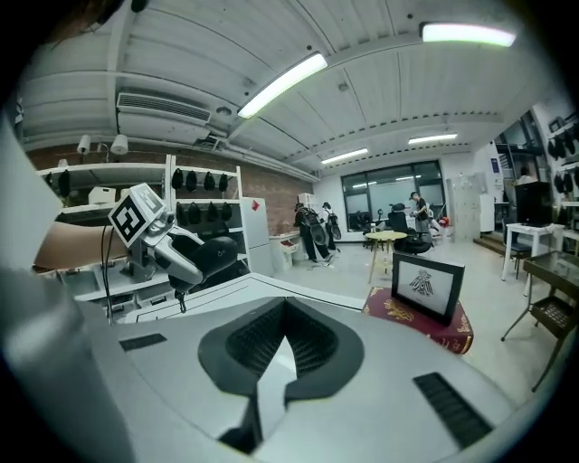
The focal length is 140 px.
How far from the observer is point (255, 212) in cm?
224.4

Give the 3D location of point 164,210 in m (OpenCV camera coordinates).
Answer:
(-0.222, -0.035, 0.192)

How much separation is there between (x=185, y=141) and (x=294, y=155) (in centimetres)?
267.4

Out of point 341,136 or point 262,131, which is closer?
point 262,131

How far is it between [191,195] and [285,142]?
235.3 cm

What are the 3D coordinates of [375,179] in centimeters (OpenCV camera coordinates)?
(288.2, -165.5, 386.1)

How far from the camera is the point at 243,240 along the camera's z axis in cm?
200.8

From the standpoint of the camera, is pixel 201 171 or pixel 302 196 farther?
pixel 302 196

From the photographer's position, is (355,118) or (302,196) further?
(302,196)

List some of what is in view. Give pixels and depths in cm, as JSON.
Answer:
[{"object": "case", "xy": [214, 253], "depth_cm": 19.9}]

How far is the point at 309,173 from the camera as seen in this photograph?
15.708 feet

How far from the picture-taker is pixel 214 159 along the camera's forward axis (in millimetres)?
2301

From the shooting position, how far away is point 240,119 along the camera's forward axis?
1.850 m

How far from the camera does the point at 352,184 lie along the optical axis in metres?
4.309

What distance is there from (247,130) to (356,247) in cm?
414.1

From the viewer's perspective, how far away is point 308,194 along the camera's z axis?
437.1 cm

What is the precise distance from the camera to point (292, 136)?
104.09 inches

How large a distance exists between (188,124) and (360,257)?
13.510ft
